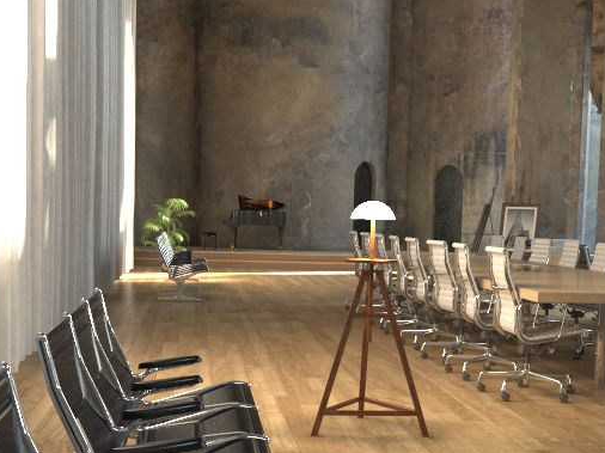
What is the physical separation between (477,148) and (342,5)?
4.88m

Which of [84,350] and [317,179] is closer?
[84,350]

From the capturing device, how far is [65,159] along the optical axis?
982 cm

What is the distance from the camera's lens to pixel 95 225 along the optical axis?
14.2 m

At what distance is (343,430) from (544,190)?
15.0 m

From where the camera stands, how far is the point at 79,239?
37.5ft

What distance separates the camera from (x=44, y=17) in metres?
8.28

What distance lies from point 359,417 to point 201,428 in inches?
93.3

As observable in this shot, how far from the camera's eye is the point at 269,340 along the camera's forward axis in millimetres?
10038

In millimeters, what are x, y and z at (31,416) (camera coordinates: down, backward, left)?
(1091, -6080, 1543)

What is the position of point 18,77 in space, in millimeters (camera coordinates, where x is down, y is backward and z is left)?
(-961, -7122, 1838)

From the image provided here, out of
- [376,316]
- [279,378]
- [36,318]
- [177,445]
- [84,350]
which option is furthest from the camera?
[36,318]

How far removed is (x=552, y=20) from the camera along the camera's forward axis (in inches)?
787

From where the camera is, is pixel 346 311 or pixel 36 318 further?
pixel 346 311

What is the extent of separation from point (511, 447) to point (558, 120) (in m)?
15.4

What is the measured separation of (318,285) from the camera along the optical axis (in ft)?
60.1

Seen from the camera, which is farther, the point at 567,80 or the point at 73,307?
the point at 567,80

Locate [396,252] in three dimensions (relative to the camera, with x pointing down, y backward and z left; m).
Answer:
(0.27, -10.64, -0.95)

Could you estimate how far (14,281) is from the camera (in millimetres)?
7107

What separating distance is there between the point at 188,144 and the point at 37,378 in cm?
1992

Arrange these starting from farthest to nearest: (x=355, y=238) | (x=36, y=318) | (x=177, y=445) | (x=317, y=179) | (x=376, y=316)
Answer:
1. (x=317, y=179)
2. (x=355, y=238)
3. (x=36, y=318)
4. (x=376, y=316)
5. (x=177, y=445)

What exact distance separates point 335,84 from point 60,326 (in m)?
23.2

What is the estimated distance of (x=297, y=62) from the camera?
2600 centimetres
